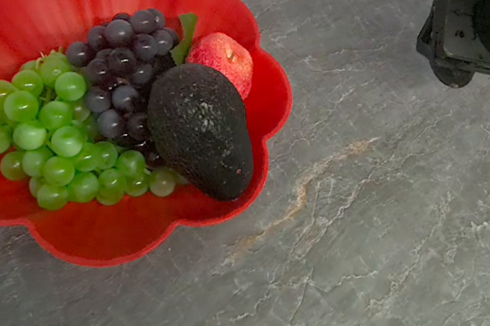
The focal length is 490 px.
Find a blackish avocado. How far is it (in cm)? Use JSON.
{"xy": [197, 116], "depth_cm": 31.0}
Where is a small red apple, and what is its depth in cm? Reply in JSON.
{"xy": [211, 46], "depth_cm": 38.2}
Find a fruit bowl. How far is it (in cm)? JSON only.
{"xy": [41, 4], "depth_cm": 40.0}
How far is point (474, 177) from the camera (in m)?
0.476
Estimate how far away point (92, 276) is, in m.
0.331
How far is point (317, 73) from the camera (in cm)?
49.2
